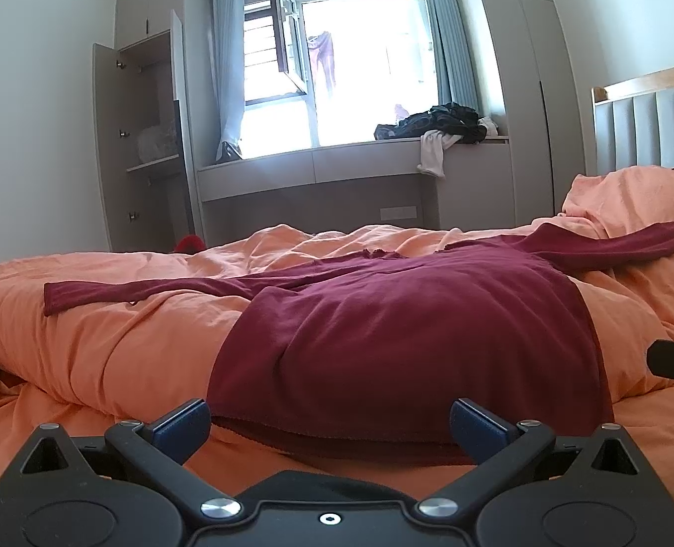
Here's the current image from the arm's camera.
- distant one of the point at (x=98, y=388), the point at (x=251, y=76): The point at (x=251, y=76).
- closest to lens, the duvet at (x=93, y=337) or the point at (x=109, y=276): The duvet at (x=93, y=337).
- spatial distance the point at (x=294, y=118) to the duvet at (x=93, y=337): 2.6 m.
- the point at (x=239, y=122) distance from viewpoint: 2.3 m.
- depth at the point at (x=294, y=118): 2.7 m.
